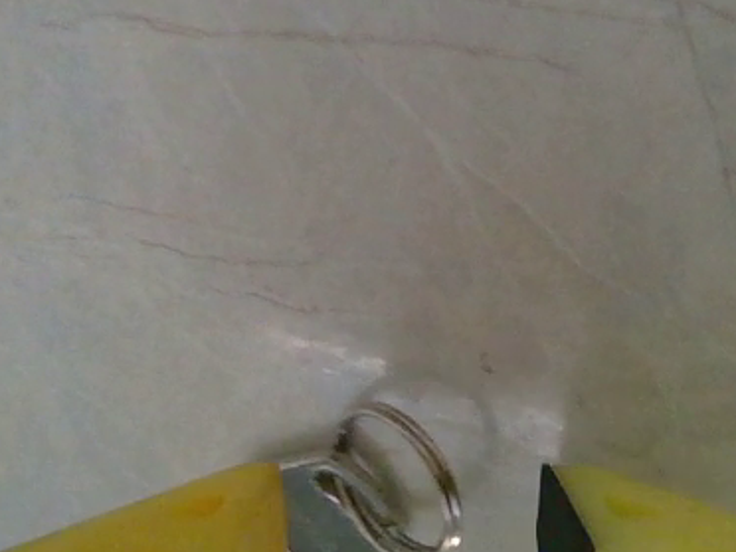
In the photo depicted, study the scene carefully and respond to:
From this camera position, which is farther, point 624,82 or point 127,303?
point 127,303

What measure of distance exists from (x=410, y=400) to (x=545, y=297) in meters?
0.03

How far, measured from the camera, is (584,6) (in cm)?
7.7

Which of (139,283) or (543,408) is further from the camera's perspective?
(139,283)

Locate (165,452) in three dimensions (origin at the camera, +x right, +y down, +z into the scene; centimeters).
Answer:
(-3.3, 2.8, 13.0)

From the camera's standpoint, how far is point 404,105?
0.09 m

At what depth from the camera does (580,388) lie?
0.10 meters

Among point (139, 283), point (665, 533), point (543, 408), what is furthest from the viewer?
point (139, 283)

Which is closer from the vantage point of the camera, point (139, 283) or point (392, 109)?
point (392, 109)

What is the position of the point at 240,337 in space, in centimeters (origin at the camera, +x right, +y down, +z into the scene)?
(-1.8, 0.9, 11.4)

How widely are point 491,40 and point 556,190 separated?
18mm

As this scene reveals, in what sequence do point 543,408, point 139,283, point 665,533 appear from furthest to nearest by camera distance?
point 139,283
point 543,408
point 665,533

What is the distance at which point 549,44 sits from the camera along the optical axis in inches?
3.17

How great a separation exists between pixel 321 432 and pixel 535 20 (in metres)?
0.07

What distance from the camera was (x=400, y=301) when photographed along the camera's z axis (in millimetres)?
100

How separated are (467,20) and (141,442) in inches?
3.45

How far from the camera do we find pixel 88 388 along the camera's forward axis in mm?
132

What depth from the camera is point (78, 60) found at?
10.7 centimetres

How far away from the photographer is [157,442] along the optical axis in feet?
0.43

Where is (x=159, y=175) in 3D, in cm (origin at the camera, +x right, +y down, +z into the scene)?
(-2.9, -1.4, 10.9)

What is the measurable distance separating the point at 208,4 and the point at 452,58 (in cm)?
3.2

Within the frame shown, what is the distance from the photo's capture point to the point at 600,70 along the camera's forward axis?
79 mm
